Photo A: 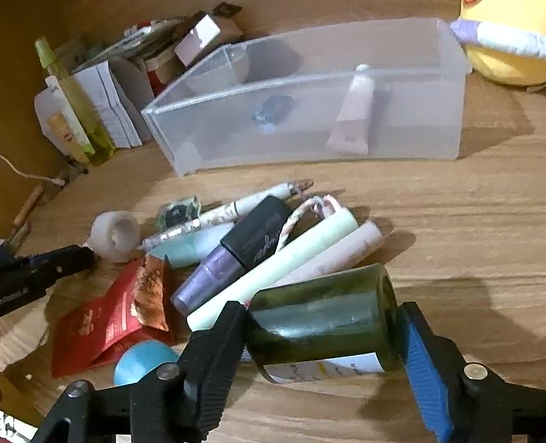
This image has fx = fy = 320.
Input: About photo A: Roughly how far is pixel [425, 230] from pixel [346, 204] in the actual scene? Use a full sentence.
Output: The actual distance between pixel [425, 230] and pixel [346, 204] is close to 5.7 cm.
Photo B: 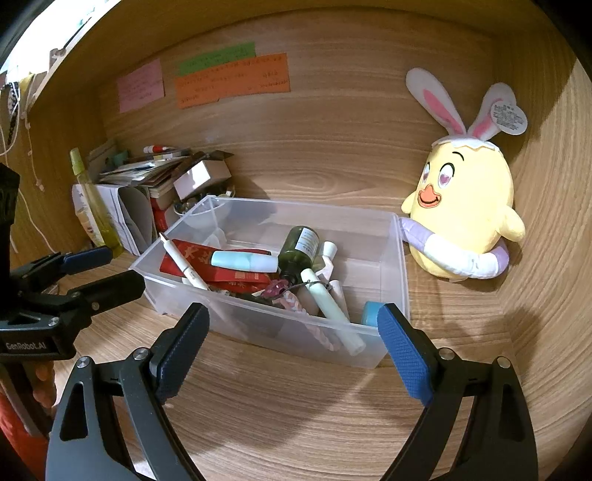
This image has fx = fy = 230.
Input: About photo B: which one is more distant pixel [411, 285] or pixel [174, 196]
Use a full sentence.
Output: Between pixel [411, 285] and pixel [174, 196], the one lying at greater depth is pixel [174, 196].
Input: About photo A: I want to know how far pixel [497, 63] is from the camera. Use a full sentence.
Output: From where the picture was taken, pixel [497, 63] is about 22.3 cm away.
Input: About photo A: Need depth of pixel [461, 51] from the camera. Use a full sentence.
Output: The scene depth at pixel [461, 51] is 17.1 cm.
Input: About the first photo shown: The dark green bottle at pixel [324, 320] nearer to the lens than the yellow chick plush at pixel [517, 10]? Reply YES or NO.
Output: YES
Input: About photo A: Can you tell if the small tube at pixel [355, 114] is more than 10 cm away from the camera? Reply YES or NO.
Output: YES
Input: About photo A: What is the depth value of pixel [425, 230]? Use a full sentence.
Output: The z-distance from the camera to pixel [425, 230] is 17.4 cm.
